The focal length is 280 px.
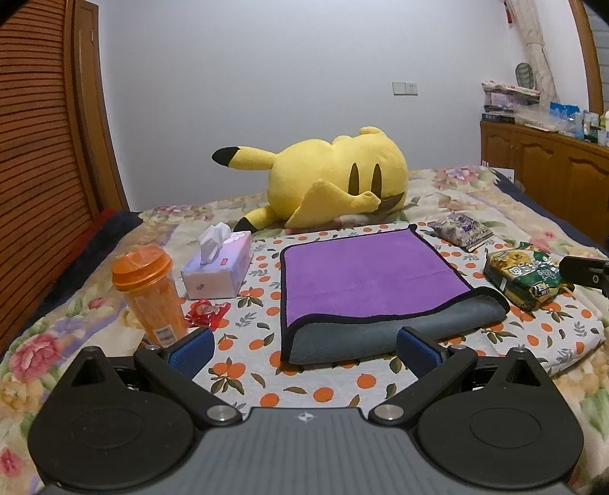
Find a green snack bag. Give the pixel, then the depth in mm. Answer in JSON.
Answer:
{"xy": [526, 278], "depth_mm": 335}

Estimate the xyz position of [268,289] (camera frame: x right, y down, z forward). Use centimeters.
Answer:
(-6.6, 4.3, 47.1)

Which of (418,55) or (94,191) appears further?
(418,55)

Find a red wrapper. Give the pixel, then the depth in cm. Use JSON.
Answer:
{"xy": [208, 312], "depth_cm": 40.5}

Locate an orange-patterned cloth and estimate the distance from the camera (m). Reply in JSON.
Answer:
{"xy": [263, 343], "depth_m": 0.358}

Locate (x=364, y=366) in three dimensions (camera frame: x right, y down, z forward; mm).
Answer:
(65, 118, 305)

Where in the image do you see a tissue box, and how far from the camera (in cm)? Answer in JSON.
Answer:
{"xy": [221, 268], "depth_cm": 43.8}

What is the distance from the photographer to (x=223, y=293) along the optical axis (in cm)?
45.4

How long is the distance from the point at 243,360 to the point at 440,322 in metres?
0.253

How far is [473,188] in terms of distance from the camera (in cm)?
91.3

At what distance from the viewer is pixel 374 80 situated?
4.872ft

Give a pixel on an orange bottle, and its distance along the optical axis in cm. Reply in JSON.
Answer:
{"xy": [150, 295], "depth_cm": 29.7}

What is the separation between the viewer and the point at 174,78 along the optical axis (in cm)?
137.6

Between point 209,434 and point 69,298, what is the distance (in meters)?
0.660

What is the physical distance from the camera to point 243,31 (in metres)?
1.279

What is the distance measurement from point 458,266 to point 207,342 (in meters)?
0.465

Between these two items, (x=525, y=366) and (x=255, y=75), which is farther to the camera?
(x=255, y=75)

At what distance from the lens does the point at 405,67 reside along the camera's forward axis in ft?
4.712

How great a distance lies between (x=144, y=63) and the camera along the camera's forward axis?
4.203 feet

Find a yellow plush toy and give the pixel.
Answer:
[334,182]

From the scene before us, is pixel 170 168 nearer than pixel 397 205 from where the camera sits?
No

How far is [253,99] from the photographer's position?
1510 mm

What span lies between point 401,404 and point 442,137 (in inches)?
80.81
